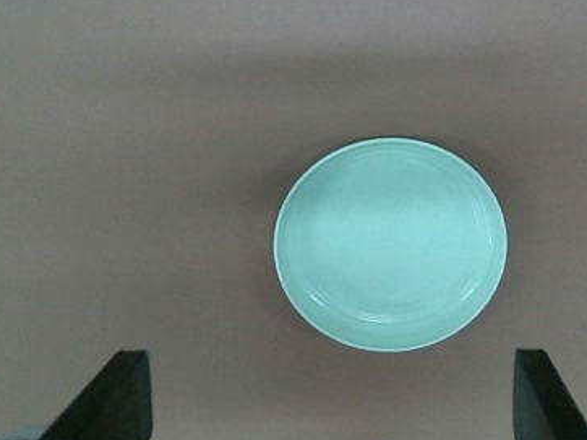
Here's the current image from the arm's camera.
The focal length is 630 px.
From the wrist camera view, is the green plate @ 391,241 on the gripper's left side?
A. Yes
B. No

B.

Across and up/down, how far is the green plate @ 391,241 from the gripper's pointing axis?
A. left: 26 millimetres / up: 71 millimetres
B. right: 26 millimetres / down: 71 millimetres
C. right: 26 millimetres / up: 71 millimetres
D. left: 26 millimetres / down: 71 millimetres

B.

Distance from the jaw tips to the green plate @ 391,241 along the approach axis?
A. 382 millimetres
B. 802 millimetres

A.

